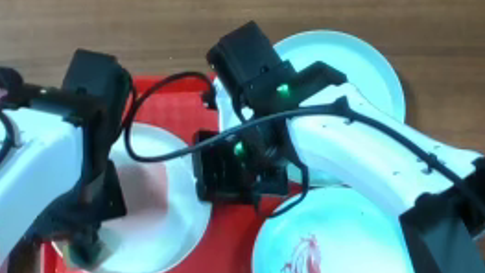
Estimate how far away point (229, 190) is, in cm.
83.6
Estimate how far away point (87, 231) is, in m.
0.83
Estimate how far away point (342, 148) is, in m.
0.62
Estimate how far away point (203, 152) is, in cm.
83.8
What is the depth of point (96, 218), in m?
0.82
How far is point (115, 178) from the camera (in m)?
0.84
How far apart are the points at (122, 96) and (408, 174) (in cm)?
30.9
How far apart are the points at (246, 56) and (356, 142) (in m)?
0.19
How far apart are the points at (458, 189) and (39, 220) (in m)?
0.43
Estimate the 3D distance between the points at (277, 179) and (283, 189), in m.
0.01
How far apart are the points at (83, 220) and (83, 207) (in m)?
0.04
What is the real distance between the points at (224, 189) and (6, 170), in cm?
31.2
